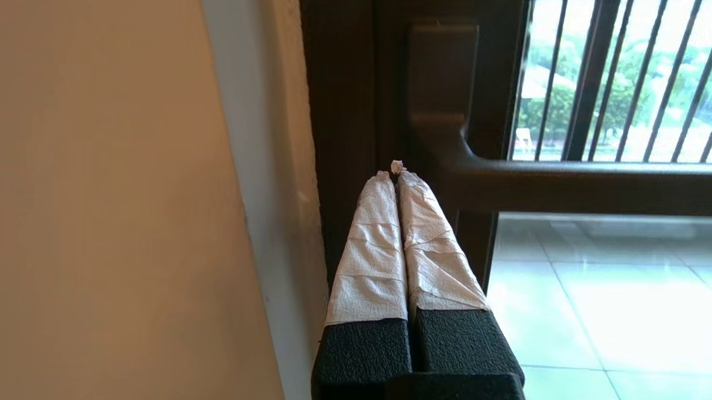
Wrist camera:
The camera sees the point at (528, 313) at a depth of 1.49 m.
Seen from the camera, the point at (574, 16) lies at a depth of 1.60 m.
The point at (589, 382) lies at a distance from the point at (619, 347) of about 0.22 m.
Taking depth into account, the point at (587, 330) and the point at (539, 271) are 0.34 m apart.
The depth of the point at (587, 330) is 1.40 m.
